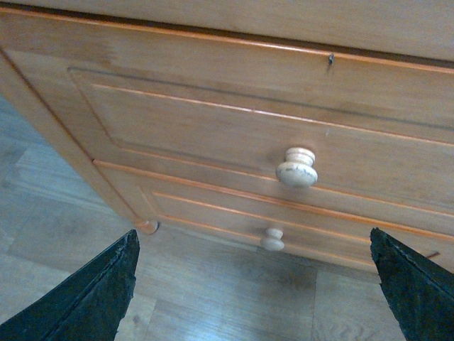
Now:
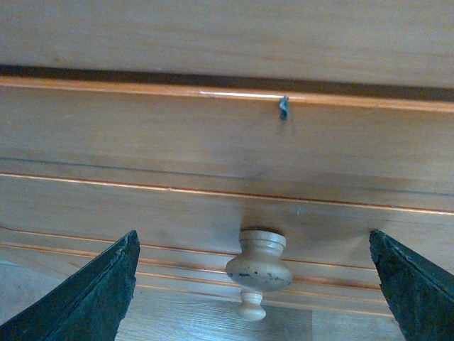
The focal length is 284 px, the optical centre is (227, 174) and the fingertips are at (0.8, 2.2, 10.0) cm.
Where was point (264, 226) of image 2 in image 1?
[303, 145]
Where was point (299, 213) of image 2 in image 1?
[327, 134]
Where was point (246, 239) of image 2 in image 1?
[290, 153]
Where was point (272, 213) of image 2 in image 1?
[310, 134]
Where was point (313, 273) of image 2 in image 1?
[328, 201]
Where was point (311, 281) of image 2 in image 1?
[325, 213]
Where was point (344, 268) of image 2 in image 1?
[351, 197]
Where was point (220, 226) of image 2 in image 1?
[274, 144]
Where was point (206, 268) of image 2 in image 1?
[248, 195]
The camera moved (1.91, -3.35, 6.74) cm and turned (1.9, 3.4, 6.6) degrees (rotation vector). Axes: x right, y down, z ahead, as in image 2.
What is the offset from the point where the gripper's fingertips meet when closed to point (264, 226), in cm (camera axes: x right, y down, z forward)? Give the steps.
Match in image 1: (303, 145)
Lens distortion: small
With the camera's turn undone = (303, 145) rotated by (-1.9, -3.4, -6.6) degrees = (282, 147)
Shift in y = 147 - 226 = -79 px
Pixels from centre = 147 - 174 = -27 px
Depth = (focal length * move down - pixels from centre * move ahead) / shift = (284 * (-3.35) - (-27) * 6.74) / (-79) = (-951.4 - (-181.98)) / (-79) = -769.42 / (-79) = 9.7 cm
Right of the camera = (x - centre x) * depth / focal length = (264 - 227) * 9.7 / 284 = 1.3 cm
Down from the camera = (y - centre y) * depth / focal length = (226 - 174) * 9.7 / 284 = 1.8 cm
From the fingertips = (right, down, depth) - fingertips = (1.3, 1.8, 9.7) - (0.8, 2.2, 10.0) = (0.5, -0.4, -0.3) cm
Between the fingers? yes
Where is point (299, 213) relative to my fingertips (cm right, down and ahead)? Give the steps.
Match in image 1: (327, 134)
Lens distortion: small
With the camera's turn undone = (327, 134) rotated by (-1.9, -3.4, -6.6) degrees = (303, 134)
Shift in y = 134 - 213 = -79 px
Pixels from centre = 134 - 174 = -40 px
Depth = (focal length * move down - pixels from centre * move ahead) / shift = (284 * (-3.35) - (-40) * 6.74) / (-79) = (-951.4 - (-269.6)) / (-79) = -681.8 / (-79) = 8.6 cm
Right of the camera = (x - centre x) * depth / focal length = (299 - 227) * 8.6 / 284 = 2.2 cm
Down from the camera = (y - centre y) * depth / focal length = (213 - 174) * 8.6 / 284 = 1.2 cm
From the fingertips = (right, down, depth) - fingertips = (2.2, 1.2, 8.6) - (0.8, 2.2, 10.0) = (1.4, -1.0, -1.4) cm
Between the fingers? maybe
